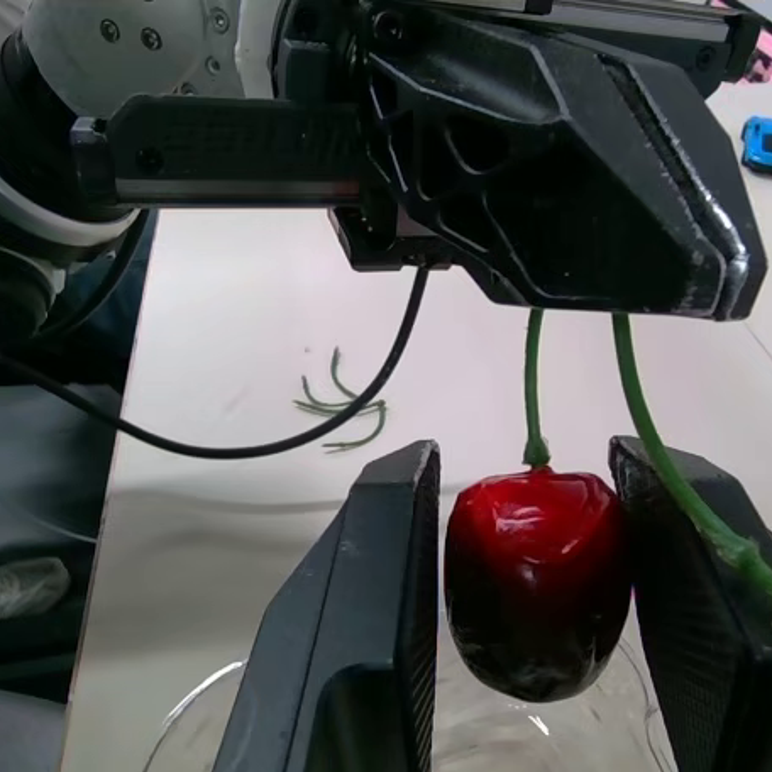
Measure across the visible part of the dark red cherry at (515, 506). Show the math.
True span ≈ 2.1 cm
Edges: (454, 506), (618, 506)
Span in the image = 618 − 454 = 164 px
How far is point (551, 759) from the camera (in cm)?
24.9
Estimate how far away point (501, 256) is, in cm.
7.3
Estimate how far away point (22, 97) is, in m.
0.197
